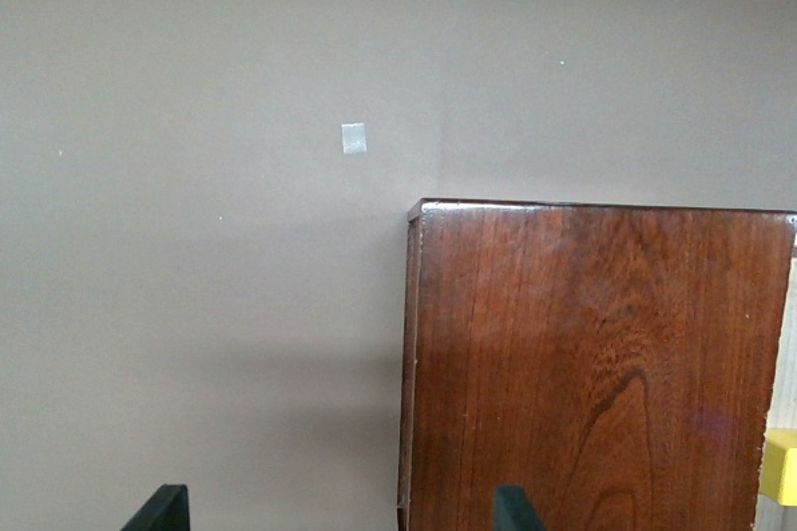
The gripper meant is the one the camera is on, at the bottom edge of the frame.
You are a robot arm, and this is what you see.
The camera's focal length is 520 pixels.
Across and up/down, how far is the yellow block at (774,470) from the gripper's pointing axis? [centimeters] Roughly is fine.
The in-plane displacement from the gripper axis to the yellow block at (774,470) amounts to 35 cm to the right and 9 cm down.
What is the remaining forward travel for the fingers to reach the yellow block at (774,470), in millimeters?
Measured along the approach axis, the fingertips are short of the yellow block at (774,470) by 258 mm.
